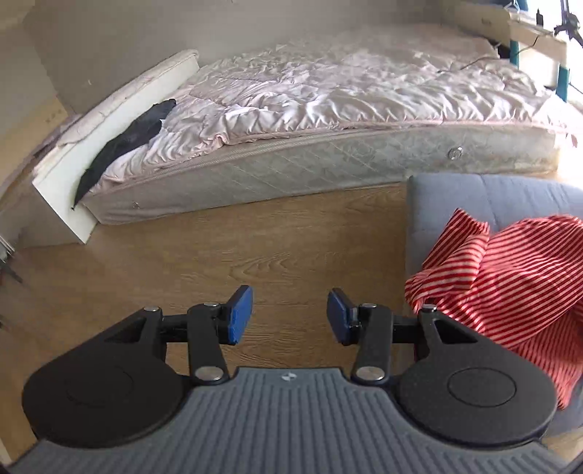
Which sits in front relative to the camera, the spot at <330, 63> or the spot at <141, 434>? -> The spot at <141, 434> is nearer.
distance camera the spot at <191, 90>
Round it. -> Maybe 160 cm.
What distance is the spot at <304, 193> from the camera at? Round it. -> About 83 cm.
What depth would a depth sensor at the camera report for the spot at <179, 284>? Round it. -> Roughly 78 cm from the viewpoint.
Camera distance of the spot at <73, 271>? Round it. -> About 112 cm.
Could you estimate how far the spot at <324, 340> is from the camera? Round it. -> Estimated at 53 cm.
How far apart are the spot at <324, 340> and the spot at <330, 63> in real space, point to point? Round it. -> It comes to 109 cm.
